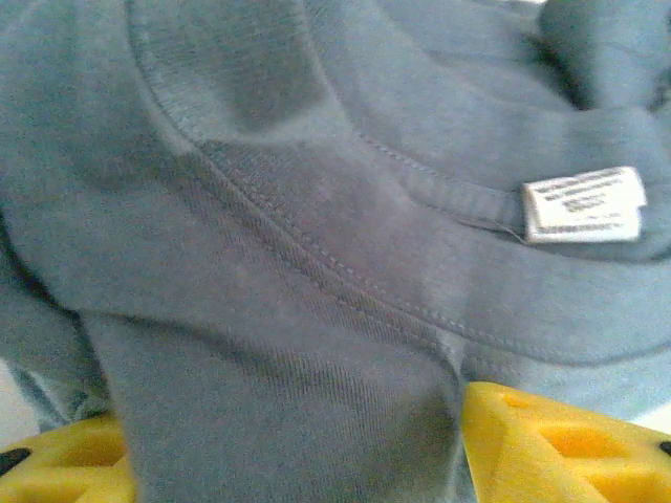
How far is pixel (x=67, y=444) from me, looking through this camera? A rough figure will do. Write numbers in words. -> Seven centimetres.
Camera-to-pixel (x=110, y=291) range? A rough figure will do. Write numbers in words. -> Seven centimetres.
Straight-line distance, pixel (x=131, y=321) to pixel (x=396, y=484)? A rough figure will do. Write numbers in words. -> Six centimetres.
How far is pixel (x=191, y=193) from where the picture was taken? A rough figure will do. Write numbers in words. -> Eight centimetres.
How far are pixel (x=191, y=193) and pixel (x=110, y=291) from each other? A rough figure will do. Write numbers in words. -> Two centimetres.
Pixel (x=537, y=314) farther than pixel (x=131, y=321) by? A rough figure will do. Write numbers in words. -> Three centimetres.
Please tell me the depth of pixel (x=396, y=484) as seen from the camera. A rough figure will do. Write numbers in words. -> Eight centimetres.
